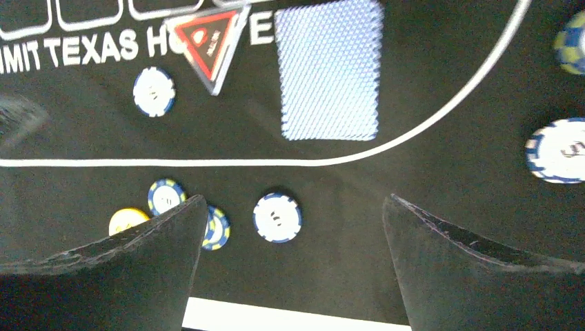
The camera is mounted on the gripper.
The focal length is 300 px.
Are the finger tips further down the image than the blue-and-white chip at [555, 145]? yes
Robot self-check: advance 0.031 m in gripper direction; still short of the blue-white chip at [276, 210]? yes
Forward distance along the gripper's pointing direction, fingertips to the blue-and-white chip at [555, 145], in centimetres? 4.5 cm
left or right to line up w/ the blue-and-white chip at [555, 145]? right
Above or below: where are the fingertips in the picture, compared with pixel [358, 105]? below
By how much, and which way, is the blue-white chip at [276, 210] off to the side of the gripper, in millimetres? left by 14 mm
